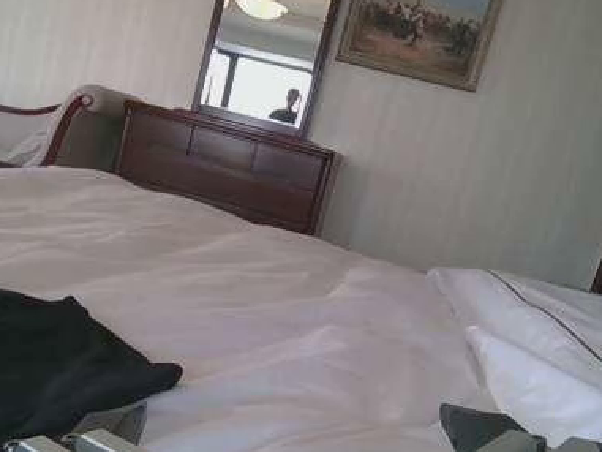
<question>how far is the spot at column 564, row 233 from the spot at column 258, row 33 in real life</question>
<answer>2.08 m.</answer>
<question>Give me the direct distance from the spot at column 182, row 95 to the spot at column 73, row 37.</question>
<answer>0.79 m.</answer>
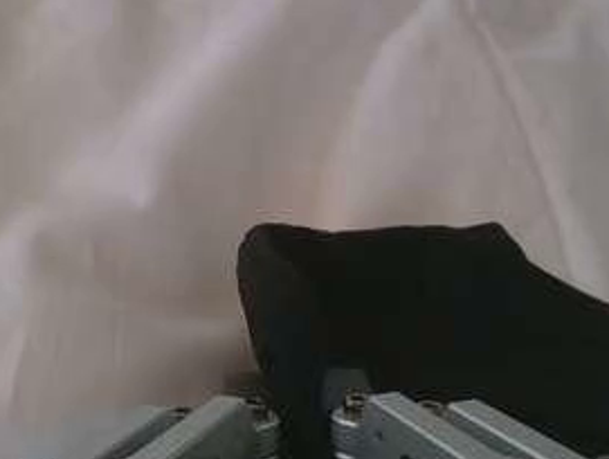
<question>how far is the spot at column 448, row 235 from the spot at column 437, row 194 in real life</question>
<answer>0.04 m.</answer>
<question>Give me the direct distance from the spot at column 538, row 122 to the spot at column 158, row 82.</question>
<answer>0.18 m.</answer>
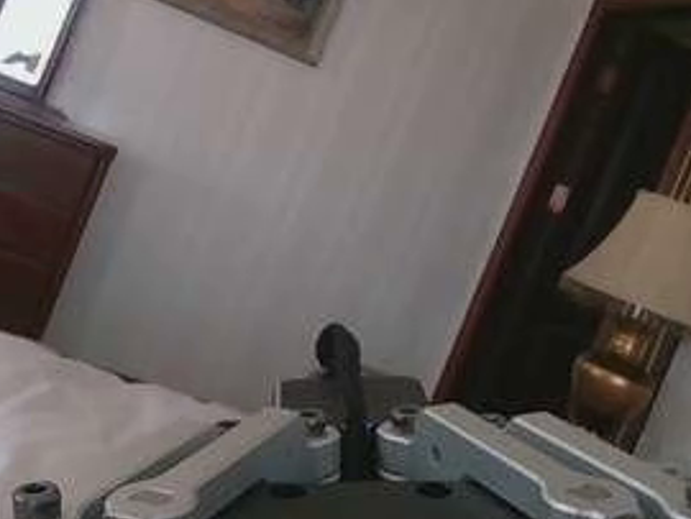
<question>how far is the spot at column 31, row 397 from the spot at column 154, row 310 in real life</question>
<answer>2.36 m.</answer>
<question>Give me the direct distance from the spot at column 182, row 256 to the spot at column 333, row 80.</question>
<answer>0.85 m.</answer>
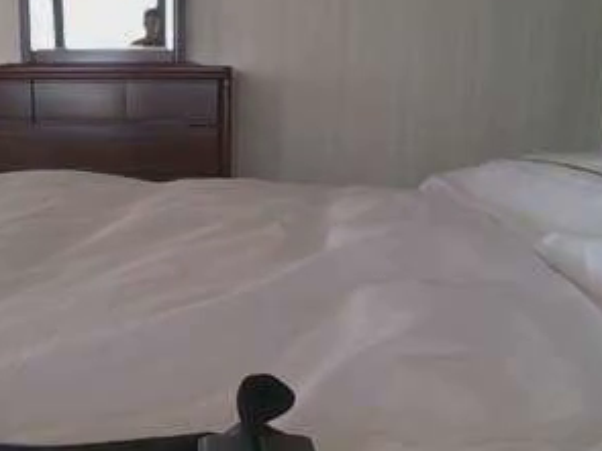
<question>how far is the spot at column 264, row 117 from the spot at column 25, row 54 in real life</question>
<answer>1.06 m.</answer>
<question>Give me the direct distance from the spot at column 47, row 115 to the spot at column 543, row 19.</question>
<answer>2.06 m.</answer>
